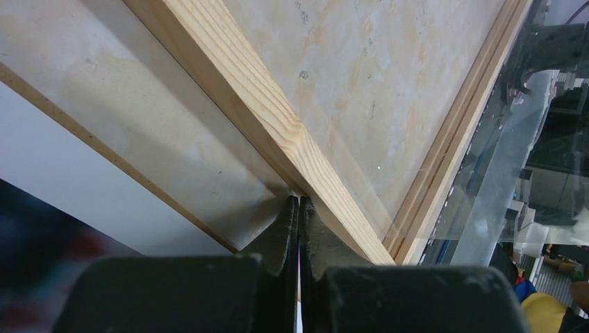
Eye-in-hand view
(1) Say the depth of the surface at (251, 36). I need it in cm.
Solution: Close to 11.4 cm.
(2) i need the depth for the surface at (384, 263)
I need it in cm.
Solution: I'd say 21.0 cm.
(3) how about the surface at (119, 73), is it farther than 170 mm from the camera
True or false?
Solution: false
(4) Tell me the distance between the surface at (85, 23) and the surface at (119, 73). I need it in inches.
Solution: roughly 0.5 in
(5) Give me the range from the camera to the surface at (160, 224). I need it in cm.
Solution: About 10.0 cm.
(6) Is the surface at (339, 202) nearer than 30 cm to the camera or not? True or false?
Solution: true
